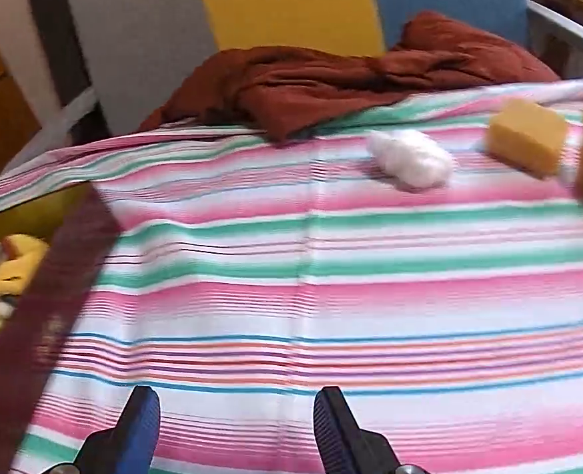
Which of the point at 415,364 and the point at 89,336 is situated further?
the point at 89,336

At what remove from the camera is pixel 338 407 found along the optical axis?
103mm

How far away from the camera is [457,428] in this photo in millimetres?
154

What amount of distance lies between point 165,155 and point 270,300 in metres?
0.266

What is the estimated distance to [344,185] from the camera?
0.309 metres

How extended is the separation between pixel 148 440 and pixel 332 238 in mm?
190

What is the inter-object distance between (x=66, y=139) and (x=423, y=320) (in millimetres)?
963

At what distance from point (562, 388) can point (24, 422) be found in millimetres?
294

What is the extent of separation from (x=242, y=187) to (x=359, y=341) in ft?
0.594

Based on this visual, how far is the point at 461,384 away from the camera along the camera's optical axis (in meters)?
0.170

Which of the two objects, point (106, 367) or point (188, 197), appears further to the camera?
point (188, 197)

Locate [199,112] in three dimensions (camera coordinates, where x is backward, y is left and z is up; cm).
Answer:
(-44.8, 10.1, 14.5)

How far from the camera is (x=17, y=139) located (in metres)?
1.227

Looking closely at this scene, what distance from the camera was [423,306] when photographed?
211mm

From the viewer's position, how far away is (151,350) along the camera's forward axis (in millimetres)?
222

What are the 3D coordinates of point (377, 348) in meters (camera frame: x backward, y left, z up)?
(-0.195, -0.043, -0.054)

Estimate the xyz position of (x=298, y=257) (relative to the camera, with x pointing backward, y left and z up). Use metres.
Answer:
(-0.258, -0.004, -0.013)

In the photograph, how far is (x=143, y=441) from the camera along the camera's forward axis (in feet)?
0.297

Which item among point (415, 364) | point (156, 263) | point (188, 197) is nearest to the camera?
point (415, 364)

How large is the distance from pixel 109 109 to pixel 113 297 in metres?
0.930

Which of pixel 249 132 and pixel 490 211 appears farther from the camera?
pixel 249 132

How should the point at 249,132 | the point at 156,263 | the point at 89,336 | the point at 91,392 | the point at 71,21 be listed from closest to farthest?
1. the point at 91,392
2. the point at 89,336
3. the point at 156,263
4. the point at 249,132
5. the point at 71,21

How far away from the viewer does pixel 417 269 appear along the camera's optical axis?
233 millimetres
